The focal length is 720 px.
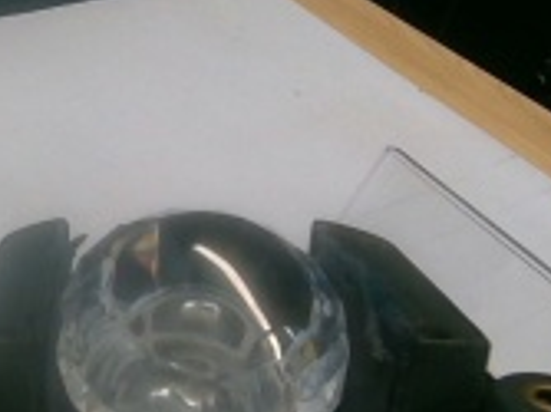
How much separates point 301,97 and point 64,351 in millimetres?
408

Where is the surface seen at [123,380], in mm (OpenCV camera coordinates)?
(-17, 20, 80)

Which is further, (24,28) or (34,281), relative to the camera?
(24,28)

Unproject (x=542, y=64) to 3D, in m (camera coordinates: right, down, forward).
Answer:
(0.543, -0.292, 1.667)

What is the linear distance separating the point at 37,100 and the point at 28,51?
0.196 feet

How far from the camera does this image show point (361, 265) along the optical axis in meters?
0.096

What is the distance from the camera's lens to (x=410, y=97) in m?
0.504

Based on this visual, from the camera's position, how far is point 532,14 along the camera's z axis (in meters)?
1.570

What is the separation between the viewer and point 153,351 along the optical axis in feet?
0.267

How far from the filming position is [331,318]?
8.9cm

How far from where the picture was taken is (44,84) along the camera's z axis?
43.4 centimetres

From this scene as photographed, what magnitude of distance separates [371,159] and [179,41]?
164 millimetres

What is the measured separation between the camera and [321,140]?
17.55 inches

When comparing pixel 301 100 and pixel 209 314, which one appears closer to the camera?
pixel 209 314

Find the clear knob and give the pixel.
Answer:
[199, 344]

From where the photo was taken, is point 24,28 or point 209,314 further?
point 24,28

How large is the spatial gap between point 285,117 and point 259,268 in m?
0.375

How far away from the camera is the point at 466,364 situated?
8.1 centimetres
